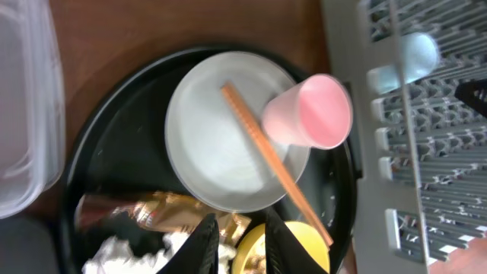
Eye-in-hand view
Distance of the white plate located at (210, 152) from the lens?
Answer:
I'd say 288 millimeters.
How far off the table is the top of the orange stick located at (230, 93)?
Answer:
Its top is 35 millimeters up.
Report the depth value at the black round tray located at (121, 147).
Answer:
About 251 millimeters from the camera.
